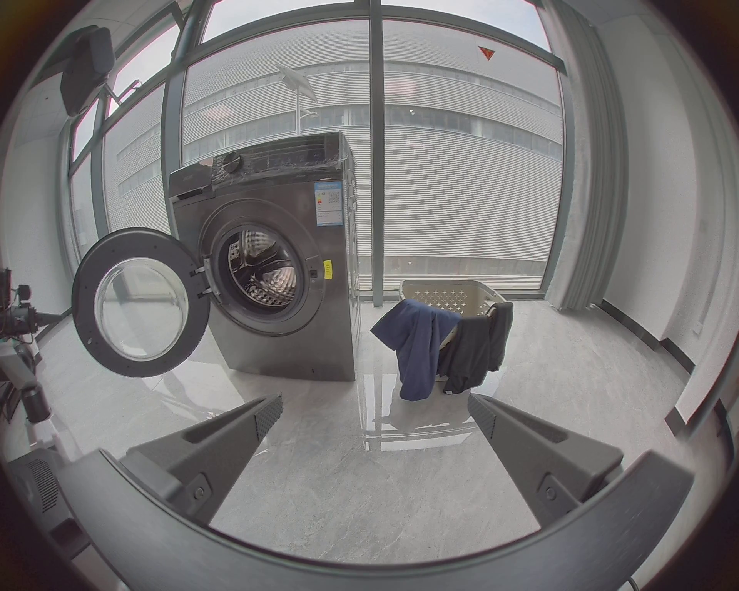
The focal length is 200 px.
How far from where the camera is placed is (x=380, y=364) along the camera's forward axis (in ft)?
2.81

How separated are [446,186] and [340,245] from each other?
100.5cm

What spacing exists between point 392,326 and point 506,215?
1258 mm

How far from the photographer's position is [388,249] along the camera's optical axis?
131.3 cm

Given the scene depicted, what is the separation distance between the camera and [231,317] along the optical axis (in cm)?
63.3

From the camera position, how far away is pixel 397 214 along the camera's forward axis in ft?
3.98

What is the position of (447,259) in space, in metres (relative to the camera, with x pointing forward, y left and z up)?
(1.347, -0.543, 0.248)

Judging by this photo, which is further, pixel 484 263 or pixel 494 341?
pixel 484 263

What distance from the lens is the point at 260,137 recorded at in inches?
37.13

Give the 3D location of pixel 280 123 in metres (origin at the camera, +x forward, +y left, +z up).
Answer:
(0.915, 0.544, 1.038)

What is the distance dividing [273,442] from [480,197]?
1.66 metres

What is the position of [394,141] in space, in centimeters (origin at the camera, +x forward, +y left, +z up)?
(100.9, -14.7, 91.9)

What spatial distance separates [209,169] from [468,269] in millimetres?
1537

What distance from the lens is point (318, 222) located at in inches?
19.04

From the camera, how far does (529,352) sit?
2.810 ft

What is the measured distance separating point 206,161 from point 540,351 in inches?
62.66

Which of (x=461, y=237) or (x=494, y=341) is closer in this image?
(x=494, y=341)

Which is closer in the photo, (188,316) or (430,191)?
(188,316)

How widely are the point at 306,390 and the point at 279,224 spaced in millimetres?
608

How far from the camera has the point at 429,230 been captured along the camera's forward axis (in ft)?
4.12

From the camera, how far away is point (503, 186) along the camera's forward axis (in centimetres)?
110.7

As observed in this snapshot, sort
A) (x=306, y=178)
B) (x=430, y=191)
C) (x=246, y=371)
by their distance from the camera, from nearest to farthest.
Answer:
(x=306, y=178) < (x=246, y=371) < (x=430, y=191)

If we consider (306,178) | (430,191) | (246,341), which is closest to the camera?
(306,178)
